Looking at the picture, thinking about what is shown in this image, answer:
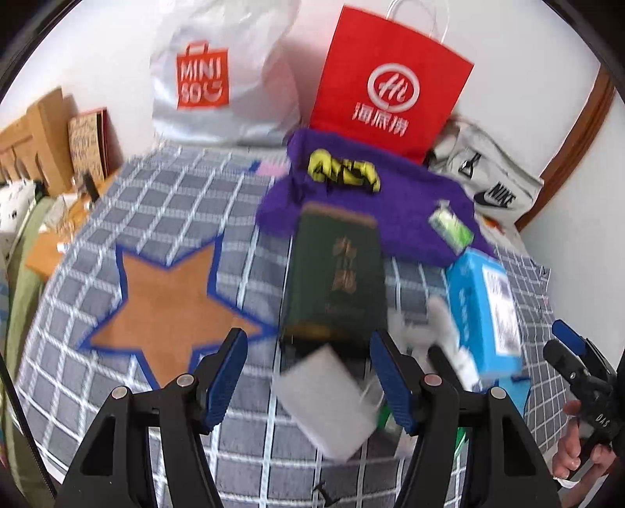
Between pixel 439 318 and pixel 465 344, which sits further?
pixel 465 344

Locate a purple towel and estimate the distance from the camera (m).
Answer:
(406, 199), 0.364 m

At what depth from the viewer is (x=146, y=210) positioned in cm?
24.1

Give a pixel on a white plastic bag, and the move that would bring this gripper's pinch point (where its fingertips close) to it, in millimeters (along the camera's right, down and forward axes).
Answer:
(218, 74), offset (-114, -284, 80)

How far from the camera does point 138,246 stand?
21.3 centimetres

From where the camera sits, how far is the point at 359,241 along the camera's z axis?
20.6 centimetres

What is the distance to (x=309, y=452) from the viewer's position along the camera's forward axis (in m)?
0.16

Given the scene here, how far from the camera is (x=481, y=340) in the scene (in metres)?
0.20

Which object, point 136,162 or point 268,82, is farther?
point 136,162

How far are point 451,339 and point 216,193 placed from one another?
314 mm

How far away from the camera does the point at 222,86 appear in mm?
228

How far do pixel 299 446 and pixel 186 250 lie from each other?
0.706ft

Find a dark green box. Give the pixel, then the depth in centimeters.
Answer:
[336,273], 18.2 centimeters

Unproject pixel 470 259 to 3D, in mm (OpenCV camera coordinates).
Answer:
(202, -15, 250)

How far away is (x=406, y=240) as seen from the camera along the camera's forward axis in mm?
265

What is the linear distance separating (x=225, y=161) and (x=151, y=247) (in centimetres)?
17.3

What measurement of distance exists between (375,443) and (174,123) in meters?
0.50

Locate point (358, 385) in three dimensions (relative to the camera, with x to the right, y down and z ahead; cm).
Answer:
(4.5, 10.4, 19.8)

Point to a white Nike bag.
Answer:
[487, 179]

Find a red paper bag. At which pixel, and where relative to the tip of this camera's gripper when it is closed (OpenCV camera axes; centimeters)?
(386, 83), offset (12.3, -33.0, 14.5)

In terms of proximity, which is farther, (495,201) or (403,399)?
(495,201)

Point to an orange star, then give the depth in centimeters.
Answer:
(164, 296), 19.6 centimeters

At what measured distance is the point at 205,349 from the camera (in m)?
0.18
